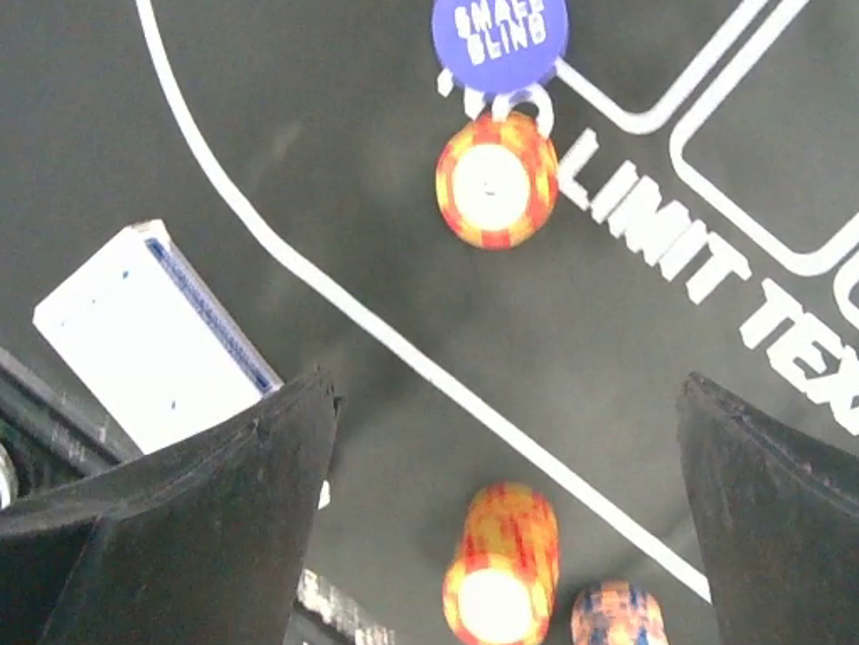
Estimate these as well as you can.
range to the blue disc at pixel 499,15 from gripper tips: 0.141 metres
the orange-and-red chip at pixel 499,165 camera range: 0.228 metres
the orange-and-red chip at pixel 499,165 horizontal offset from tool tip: left: 0.002 metres
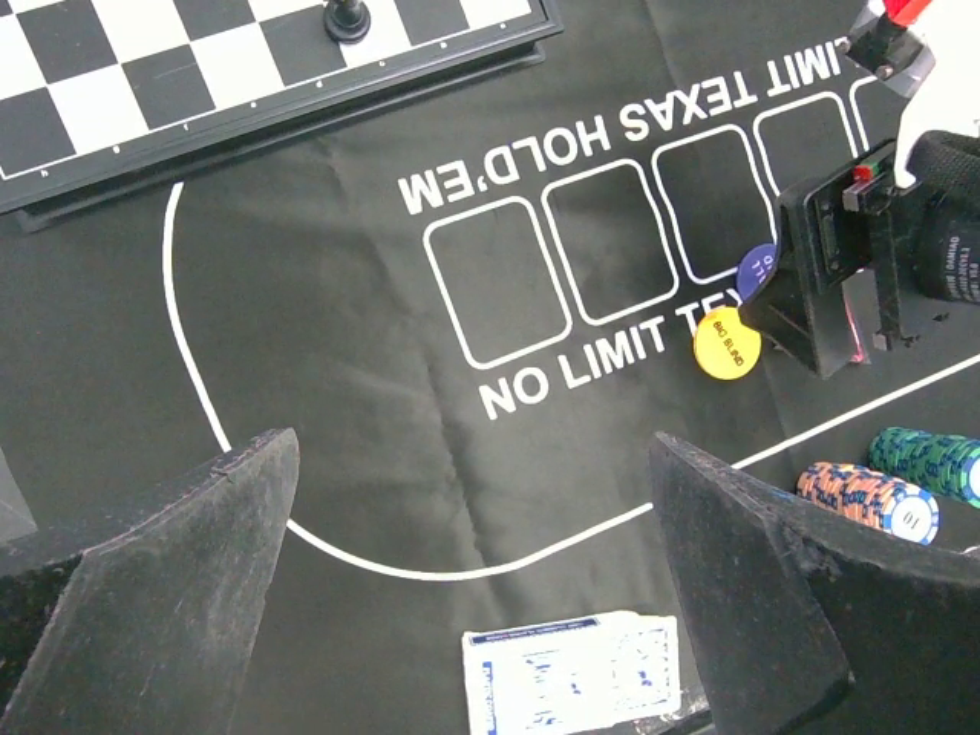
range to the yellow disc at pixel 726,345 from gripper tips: 0.302 metres
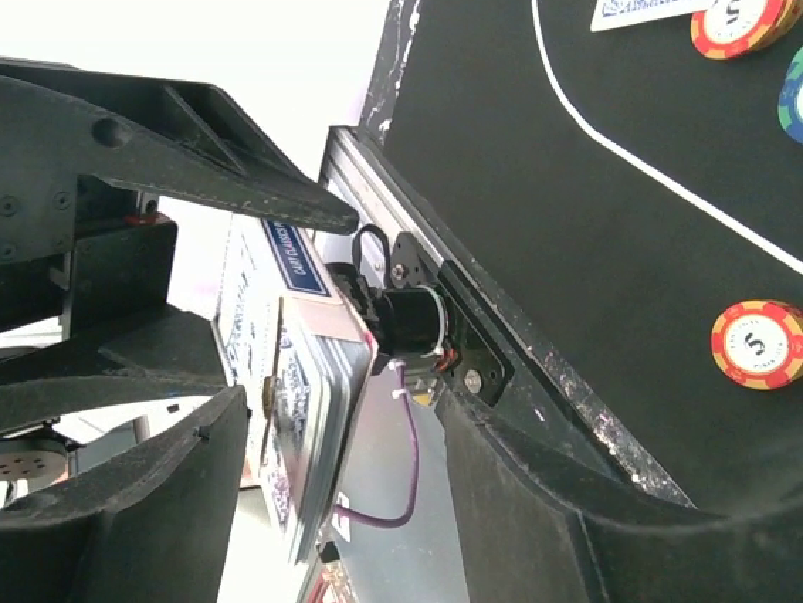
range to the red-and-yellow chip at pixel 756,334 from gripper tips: 0.211 metres
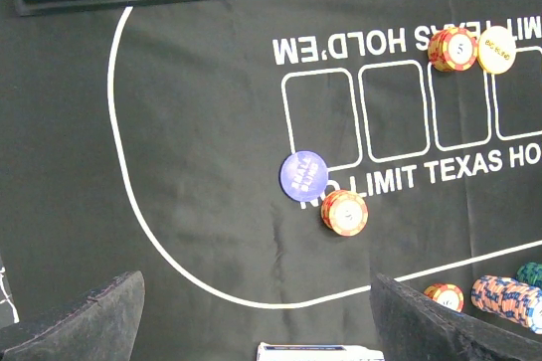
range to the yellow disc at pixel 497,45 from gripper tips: 0.419 metres
